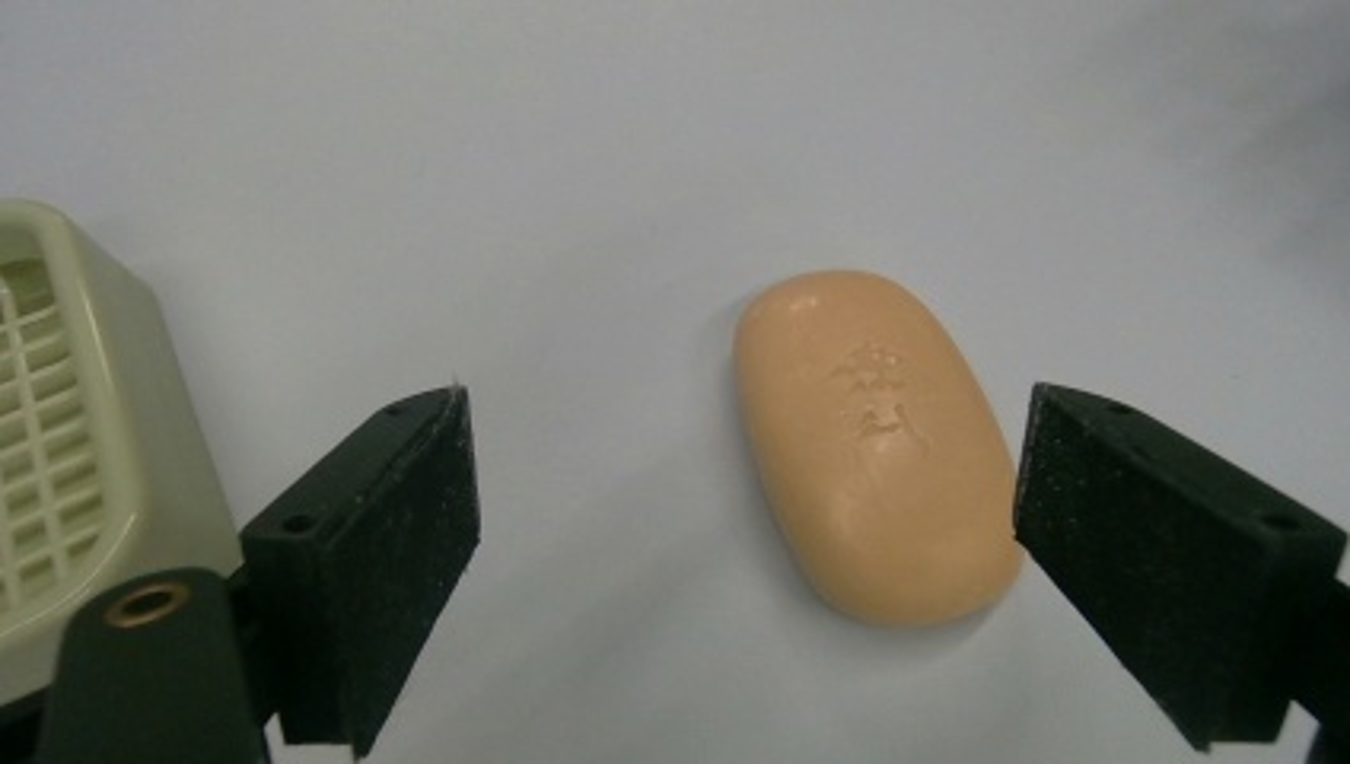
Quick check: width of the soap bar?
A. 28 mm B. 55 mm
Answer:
B
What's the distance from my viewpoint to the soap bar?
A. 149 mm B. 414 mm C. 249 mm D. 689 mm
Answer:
A
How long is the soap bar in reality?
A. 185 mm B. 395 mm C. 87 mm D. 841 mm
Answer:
C
